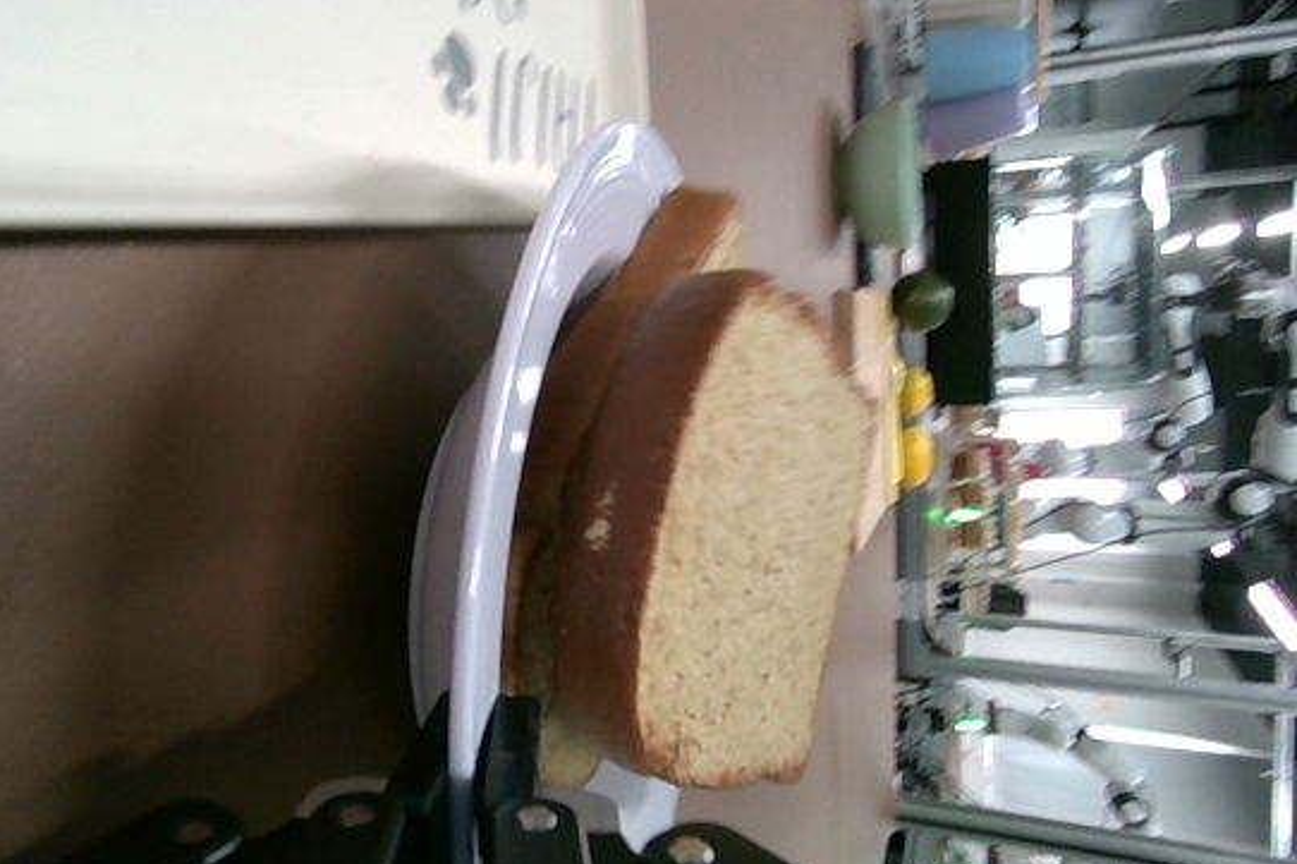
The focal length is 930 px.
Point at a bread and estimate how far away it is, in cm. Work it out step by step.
Position in the image: (719, 479)
Edges: (657, 774), (765, 278)
Size in the image = sqrt((765 - 657)**2 + (774 - 278)**2) = 508 px
Actual size ~ 9.4 cm
Distance from the camera = focal length * actual size / size in the image = 930 * 9.4 / 508 = 17.2 cm
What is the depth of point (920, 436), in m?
1.10
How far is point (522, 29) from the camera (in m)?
0.26
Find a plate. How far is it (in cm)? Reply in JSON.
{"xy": [609, 190], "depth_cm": 18.3}
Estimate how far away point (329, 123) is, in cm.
18.3
